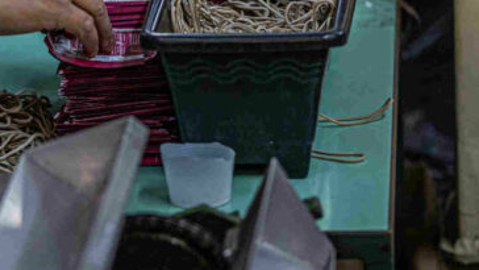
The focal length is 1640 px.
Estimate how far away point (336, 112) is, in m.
1.542
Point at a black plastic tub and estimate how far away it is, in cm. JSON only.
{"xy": [248, 65], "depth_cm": 137.0}
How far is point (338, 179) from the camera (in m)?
1.409
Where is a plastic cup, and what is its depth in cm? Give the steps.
Location: (198, 173)
Edge pixels: (162, 162), (232, 185)
Size in the image = sqrt((232 - 162)**2 + (185 - 162)**2) = 74 px
Real size ~ 6.1 cm
Depth = focal length * real size / size in the image = 1640 * 6.1 / 74 = 135.2 cm
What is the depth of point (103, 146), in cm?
119.2
